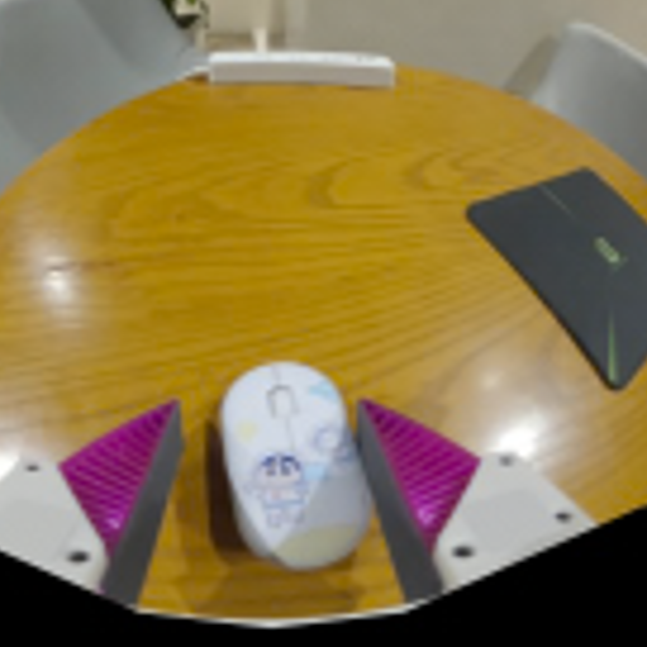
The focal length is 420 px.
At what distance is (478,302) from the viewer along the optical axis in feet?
0.891

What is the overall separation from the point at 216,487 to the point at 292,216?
7.88 inches

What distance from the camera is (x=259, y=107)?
40.4 centimetres

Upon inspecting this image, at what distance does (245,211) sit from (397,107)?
25.7cm

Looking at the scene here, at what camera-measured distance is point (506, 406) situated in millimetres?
227

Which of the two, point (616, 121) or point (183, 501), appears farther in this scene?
point (616, 121)

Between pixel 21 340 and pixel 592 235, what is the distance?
472mm

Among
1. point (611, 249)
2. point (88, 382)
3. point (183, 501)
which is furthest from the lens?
point (611, 249)

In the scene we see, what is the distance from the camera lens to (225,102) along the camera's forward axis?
40.5 centimetres

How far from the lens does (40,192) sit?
295 mm

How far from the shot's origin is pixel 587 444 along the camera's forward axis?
0.698 ft

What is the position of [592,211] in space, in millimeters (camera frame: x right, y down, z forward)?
(283, -99, 353)

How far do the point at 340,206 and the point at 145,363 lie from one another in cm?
18.6

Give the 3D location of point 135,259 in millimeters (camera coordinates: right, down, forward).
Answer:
(-129, -42, 264)

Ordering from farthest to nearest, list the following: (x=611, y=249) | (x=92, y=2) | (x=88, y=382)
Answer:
(x=92, y=2)
(x=611, y=249)
(x=88, y=382)

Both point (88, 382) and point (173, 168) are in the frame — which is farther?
point (173, 168)

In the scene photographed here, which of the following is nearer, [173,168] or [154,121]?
[173,168]

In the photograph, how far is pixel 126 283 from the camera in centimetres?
25.1

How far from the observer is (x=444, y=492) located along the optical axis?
0.335 feet

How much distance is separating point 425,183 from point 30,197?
355mm

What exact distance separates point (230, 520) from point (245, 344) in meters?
0.101

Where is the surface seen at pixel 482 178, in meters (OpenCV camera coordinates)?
(0.156, -0.131, 0.361)

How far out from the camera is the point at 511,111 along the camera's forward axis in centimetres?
47.5
